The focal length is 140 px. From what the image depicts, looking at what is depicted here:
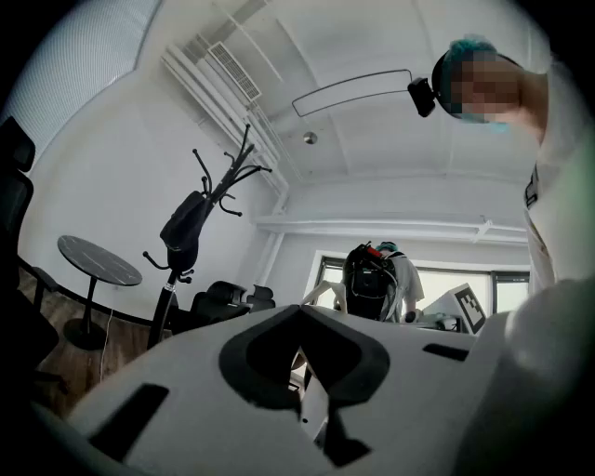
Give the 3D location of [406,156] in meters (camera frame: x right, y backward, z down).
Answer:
(1.690, -1.669, -1.248)

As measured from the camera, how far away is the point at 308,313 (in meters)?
0.094

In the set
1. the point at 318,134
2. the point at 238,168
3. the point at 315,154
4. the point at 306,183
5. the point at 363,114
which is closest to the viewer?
the point at 238,168

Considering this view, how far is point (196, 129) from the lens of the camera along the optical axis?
1.427 meters

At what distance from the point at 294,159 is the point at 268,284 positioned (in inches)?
91.59

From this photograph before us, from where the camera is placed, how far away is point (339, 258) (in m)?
2.155

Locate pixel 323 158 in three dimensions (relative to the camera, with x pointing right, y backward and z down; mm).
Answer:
(460, -2307, -1415)

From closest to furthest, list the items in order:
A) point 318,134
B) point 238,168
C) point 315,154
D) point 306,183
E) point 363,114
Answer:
1. point 238,168
2. point 363,114
3. point 318,134
4. point 315,154
5. point 306,183

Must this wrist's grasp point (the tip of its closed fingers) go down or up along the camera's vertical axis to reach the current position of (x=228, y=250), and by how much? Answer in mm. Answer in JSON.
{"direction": "down", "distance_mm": 156}

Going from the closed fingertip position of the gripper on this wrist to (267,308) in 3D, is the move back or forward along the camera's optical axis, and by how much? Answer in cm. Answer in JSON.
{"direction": "forward", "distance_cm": 152.8}

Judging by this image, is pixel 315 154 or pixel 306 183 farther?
pixel 306 183

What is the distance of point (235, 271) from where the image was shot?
2159mm

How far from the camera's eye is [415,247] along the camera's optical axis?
4.845 ft

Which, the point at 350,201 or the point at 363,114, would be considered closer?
the point at 363,114

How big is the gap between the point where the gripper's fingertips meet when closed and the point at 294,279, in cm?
202.8

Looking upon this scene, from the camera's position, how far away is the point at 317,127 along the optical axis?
72.18 inches

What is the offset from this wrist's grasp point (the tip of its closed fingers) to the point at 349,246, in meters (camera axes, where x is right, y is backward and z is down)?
(0.748, -1.870, 0.089)

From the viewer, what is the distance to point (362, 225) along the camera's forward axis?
152.3 centimetres

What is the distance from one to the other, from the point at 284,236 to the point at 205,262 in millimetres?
1335

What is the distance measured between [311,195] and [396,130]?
173.1 centimetres

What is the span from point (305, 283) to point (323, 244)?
0.655m

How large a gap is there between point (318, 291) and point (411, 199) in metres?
2.366

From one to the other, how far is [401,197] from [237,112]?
2.591 meters

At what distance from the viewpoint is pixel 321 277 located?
2.136m

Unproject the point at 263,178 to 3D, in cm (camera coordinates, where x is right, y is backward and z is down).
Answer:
(-66.8, -261.1, -115.0)

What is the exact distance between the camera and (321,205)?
7.689ft

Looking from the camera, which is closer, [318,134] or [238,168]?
[238,168]
